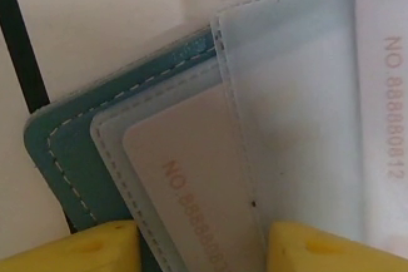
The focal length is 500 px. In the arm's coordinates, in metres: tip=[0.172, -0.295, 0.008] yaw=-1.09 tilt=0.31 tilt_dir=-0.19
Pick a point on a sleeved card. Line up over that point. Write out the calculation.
Sleeved card: pixel (189, 187)
Where the gripper would land: (205, 243)
Offset right in the image ~ -0.003 m
Offset up in the image ~ 0.013 m
Image right, in the arm's axes = (cos(yaw), sin(yaw)) = (cos(-1.09), sin(-1.09)) = (0.462, -0.887)
Image up, in the arm's axes = (-sin(yaw), cos(yaw)) = (0.887, 0.462)
Move = offset right * image right + offset up * image up = -0.003 * (0.462, -0.887) + 0.013 * (0.887, 0.462) = (0.010, 0.009) m
Target = tip + move = (0.172, -0.295) + (0.010, 0.009) = (0.182, -0.286) m
Distance to move = sqrt(0.010**2 + 0.009**2) = 0.013 m
Lined up to begin with (within 0.02 m)? 0.013 < 0.02, so yes
